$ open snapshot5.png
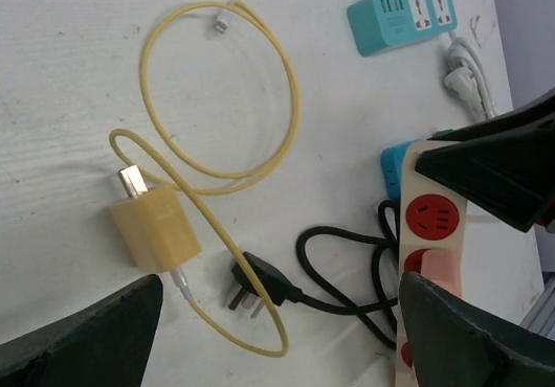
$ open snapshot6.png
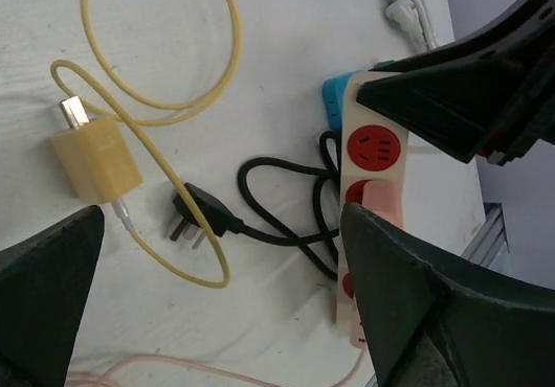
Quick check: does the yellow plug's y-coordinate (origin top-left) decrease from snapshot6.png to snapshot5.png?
no
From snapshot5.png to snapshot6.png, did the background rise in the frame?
yes
